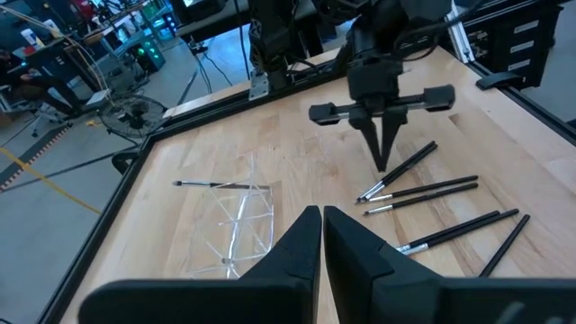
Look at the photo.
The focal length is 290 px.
### How far does the point at (274, 270) lie from the point of view of this shot? (Unit: mm)
Close to 61 millimeters.

### So how far is the point at (100, 183) from the point at (274, 270)? (Unit: mm)
Somewhere around 2923 millimeters.

### From where this photo was taken, how far away is the point at (89, 69)? (Unit: mm)
The depth is 3932 millimeters.

### Now find how far the point at (425, 235) is from the point at (22, 91). (Unit: mm)
Roughly 5075 millimeters in a straight line.

### depth of the point at (22, 91)
(Unit: mm)
Roughly 3731 millimeters.

### Give me the range from the camera to the point at (453, 211). (Unit: mm)
338 millimeters, roughly.

### How far off is the point at (100, 183) from whoever took this picture? (Unit: mm)
2484 millimeters.

### Which has the larger distance to the camera, the point at (425, 235) or the point at (515, 272)?
Probably the point at (425, 235).

